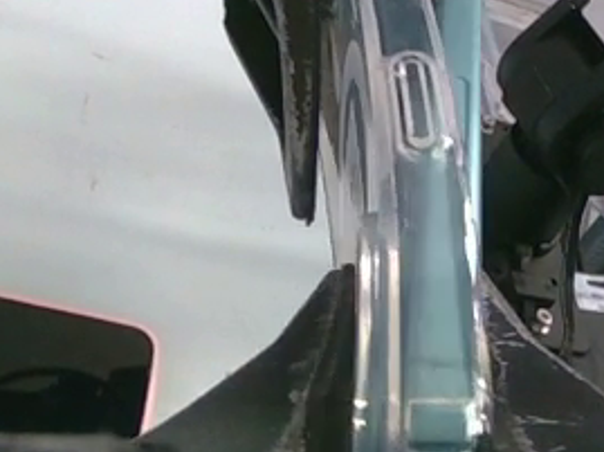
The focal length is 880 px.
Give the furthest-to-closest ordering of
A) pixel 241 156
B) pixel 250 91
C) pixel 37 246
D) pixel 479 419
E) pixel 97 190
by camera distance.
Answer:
1. pixel 250 91
2. pixel 241 156
3. pixel 97 190
4. pixel 37 246
5. pixel 479 419

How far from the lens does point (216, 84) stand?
55.9cm

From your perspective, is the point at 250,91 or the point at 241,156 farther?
the point at 250,91

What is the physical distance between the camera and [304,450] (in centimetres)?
7.8

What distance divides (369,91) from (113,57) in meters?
0.442

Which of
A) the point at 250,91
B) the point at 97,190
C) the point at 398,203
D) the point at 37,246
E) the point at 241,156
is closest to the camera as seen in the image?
the point at 398,203

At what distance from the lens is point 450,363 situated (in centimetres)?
9.9

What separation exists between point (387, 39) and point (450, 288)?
0.138ft

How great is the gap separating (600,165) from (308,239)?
0.164 metres

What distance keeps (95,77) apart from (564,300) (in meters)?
0.304

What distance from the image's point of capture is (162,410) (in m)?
0.392

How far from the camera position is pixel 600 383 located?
1.606 feet

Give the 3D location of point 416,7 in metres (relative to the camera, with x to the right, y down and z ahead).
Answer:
(0.018, -0.033, 0.132)

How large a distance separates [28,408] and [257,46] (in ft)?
0.661

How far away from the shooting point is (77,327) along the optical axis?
39.7 cm

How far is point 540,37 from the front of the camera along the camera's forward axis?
0.469m

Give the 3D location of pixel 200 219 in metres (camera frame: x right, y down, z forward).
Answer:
(-0.052, -0.004, 0.475)

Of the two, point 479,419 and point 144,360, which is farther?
point 144,360

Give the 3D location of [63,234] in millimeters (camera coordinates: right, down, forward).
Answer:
(-112, 4, 438)

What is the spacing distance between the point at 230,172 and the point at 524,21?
0.391 m

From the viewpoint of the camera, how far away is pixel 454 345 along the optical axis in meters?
0.100

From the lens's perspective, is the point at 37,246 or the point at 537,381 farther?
the point at 37,246

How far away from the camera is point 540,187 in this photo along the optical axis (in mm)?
495
